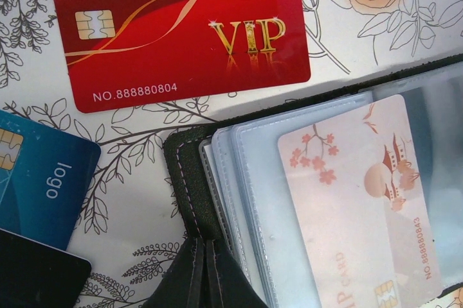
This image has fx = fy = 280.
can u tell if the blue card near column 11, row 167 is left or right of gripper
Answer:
Pretty sure it's left.
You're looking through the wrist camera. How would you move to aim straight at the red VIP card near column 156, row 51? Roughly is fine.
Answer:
Correction is 2 cm to the left and 6 cm up.
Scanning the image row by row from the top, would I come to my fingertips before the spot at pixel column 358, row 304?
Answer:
Yes.
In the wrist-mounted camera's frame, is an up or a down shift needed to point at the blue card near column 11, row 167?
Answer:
Up, as the camera sees it.
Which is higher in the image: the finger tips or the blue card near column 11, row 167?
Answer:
The blue card near column 11, row 167 is higher in the image.
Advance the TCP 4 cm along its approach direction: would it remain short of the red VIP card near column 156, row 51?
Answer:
no
